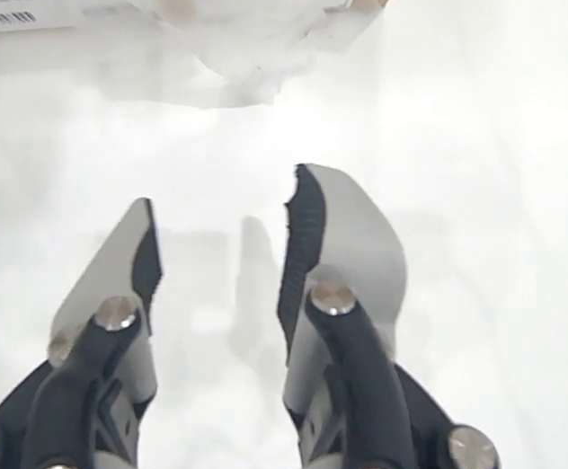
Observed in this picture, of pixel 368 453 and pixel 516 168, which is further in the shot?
pixel 516 168

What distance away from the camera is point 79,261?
207 millimetres

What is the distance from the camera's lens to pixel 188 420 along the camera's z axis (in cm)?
21.5

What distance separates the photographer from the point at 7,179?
202mm

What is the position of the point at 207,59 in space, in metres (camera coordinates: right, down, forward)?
(-0.041, -0.087, 0.206)

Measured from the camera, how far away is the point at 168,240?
209mm

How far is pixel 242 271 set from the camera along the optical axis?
21.3 cm

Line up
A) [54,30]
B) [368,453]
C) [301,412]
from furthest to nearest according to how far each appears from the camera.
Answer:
[54,30] → [301,412] → [368,453]

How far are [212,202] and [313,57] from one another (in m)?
0.09

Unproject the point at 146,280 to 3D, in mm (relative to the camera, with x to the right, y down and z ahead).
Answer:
(-36, 12, 104)

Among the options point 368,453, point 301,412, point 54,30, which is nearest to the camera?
point 368,453

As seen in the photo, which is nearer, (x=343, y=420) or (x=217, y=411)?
(x=343, y=420)

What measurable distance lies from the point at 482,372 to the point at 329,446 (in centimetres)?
17.4

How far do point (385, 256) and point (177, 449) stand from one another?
0.17 meters

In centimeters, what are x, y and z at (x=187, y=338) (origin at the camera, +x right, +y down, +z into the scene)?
(-5.1, 5.3, 21.3)

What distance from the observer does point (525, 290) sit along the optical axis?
0.22m

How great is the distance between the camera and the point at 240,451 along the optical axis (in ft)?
0.71

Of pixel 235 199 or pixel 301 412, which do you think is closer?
pixel 301 412

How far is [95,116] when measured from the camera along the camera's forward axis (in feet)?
0.67

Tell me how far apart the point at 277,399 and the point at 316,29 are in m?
0.19

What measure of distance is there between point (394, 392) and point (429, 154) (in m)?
0.16

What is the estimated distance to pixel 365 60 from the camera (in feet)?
0.69

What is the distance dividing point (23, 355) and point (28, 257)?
2.01 inches
